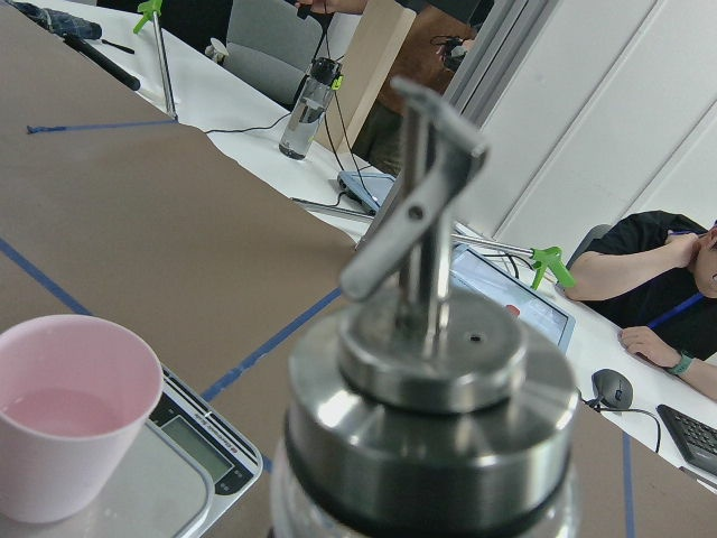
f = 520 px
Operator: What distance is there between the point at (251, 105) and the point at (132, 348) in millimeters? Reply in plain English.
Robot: The distance from the point at (251, 105) to the point at (132, 348) is 1224 mm.
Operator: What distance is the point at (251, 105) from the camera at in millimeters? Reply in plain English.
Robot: As far as I can tell, the point at (251, 105) is 1387 mm from the camera.
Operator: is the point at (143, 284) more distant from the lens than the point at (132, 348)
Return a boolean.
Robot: True
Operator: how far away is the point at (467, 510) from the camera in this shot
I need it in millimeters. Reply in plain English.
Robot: From the lens, the point at (467, 510) is about 131 mm away.
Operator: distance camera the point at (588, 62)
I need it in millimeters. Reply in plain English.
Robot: Relative to the camera, the point at (588, 62) sits at a depth of 2202 mm.
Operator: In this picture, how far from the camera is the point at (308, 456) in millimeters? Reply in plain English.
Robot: The distance between the camera and the point at (308, 456) comes out to 146 mm.
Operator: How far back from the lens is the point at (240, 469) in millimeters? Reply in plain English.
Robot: The depth of the point at (240, 469) is 355 mm.
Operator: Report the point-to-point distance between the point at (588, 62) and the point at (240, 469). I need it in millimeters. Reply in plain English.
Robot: The straight-line distance between the point at (588, 62) and the point at (240, 469) is 2355 mm.
